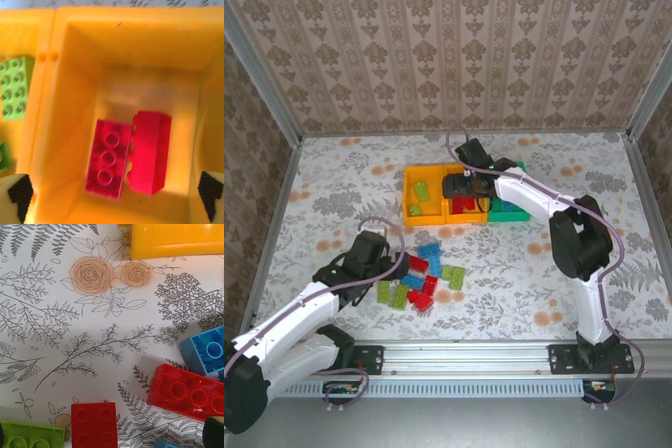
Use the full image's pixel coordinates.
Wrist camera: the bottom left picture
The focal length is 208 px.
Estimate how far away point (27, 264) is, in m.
0.19
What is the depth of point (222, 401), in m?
0.15
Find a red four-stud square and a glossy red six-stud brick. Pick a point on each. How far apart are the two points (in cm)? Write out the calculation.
Red four-stud square: pixel (94, 425), depth: about 14.0 cm
Glossy red six-stud brick: pixel (195, 395), depth: about 15.2 cm
Gap in the image plane: about 7.6 cm
Depth gap = 15.2 - 14.0 = 1.2 cm
Distance = sqrt(gap in the image plane^2 + depth gap^2) = sqrt(7.6^2 + 1.2^2) = 7.7 cm
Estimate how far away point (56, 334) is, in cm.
17.6
